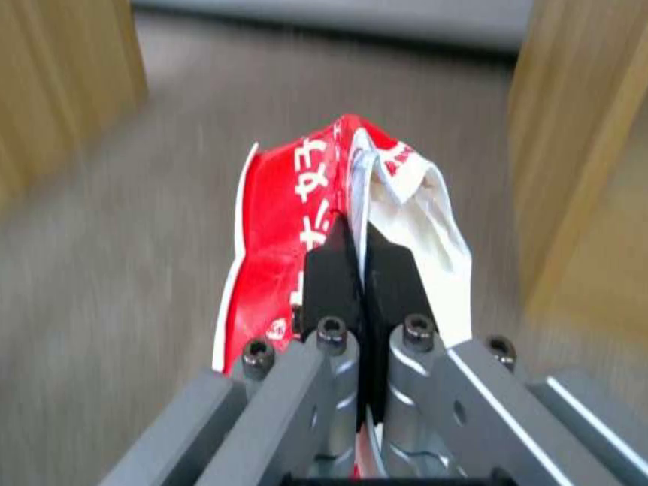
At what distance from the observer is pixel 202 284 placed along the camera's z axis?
388 millimetres

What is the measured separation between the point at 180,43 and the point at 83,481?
704 millimetres

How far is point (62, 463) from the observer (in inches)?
11.03

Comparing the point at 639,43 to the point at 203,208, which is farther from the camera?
the point at 203,208

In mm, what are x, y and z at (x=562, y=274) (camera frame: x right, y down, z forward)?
(205, 20, 316)

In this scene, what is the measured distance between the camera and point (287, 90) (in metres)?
0.66

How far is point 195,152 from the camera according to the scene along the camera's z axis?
0.54 m

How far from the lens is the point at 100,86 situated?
563 millimetres

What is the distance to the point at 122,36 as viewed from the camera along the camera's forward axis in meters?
0.59

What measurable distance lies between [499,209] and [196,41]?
0.67m

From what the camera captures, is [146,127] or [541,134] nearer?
[541,134]

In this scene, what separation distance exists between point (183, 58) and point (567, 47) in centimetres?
66.2

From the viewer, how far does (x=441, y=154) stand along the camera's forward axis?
535mm

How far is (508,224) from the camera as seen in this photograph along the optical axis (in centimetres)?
44.4

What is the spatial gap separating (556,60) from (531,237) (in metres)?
0.15

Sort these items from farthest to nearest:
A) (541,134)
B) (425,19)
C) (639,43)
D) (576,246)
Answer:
1. (425,19)
2. (541,134)
3. (576,246)
4. (639,43)

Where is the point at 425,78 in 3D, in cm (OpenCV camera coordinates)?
(18.8, -23.2, 68.4)
